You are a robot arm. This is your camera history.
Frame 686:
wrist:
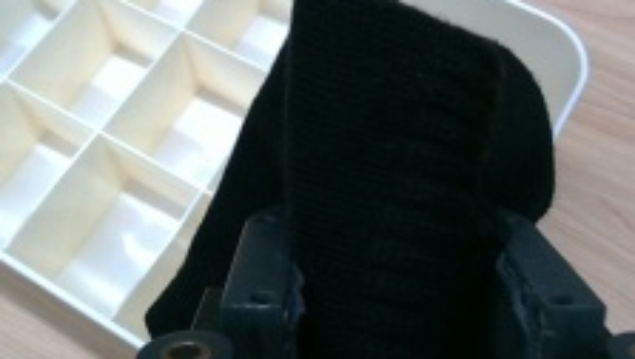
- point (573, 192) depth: 306 mm
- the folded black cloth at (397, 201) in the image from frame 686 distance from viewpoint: 77 mm
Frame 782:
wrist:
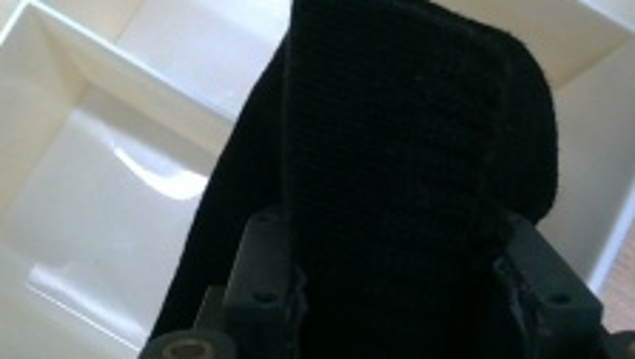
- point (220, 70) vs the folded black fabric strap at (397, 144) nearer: The folded black fabric strap at (397, 144)
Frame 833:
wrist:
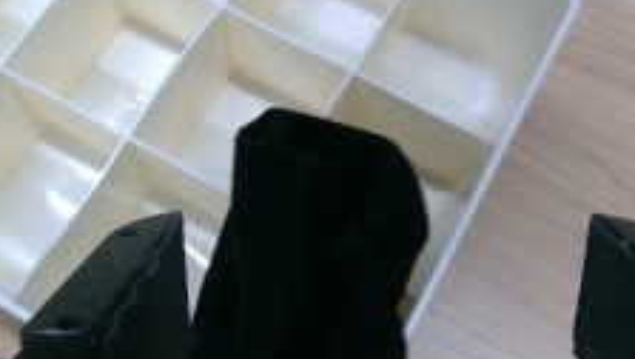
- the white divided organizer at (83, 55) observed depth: 274 mm
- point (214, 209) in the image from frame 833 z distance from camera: 247 mm
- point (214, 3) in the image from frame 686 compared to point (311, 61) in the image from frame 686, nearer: Point (311, 61) in the image from frame 686
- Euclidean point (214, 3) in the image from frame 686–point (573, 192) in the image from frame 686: 203 mm
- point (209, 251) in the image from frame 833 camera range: 255 mm
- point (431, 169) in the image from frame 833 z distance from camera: 261 mm
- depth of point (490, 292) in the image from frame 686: 83 mm
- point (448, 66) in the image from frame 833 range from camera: 285 mm
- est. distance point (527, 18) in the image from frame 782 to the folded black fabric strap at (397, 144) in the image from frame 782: 92 mm
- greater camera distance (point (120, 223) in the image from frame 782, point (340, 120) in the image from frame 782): Point (120, 223) in the image from frame 782
